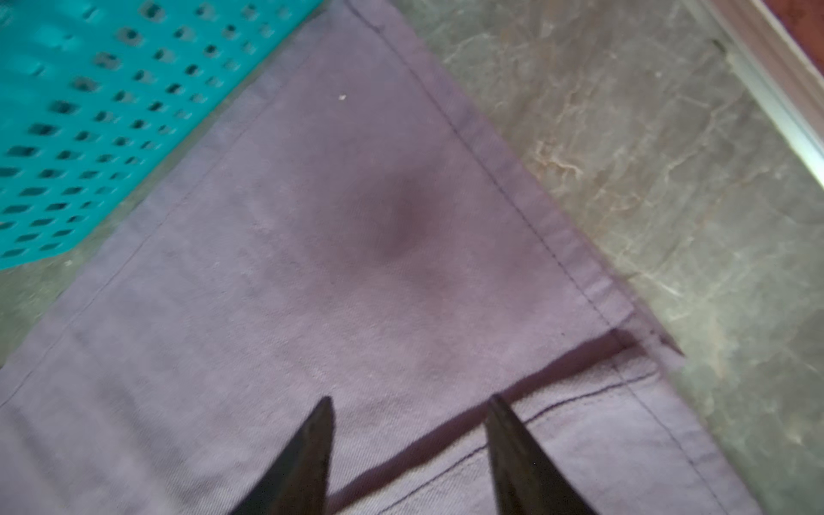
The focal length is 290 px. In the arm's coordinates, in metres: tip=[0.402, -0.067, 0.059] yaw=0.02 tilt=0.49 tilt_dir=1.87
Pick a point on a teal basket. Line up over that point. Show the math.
Teal basket: pixel (89, 111)
Going straight down, the gripper lands at: (423, 364)
Gap right in the image ≈ -0.111 m
Gap up in the image ≈ 0.096 m
Image right, in the arm's axes = (cos(yaw), sin(yaw)) = (cos(0.02), sin(0.02)) = (1.000, 0.020)
Image up, in the arm's axes = (-sin(yaw), cos(yaw)) = (-0.020, 1.000)
Move = gap right × image right + gap up × image up = -0.111 × (1.000, 0.020) + 0.096 × (-0.020, 1.000) = (-0.113, 0.094) m
New position = tip + move = (0.402, -0.067) + (-0.113, 0.094) = (0.289, 0.027) m
Length of the move = √((-0.113)² + 0.094²) = 0.147 m
Lined up before moving (within 0.02 m)? 0.147 ≥ 0.02, so no
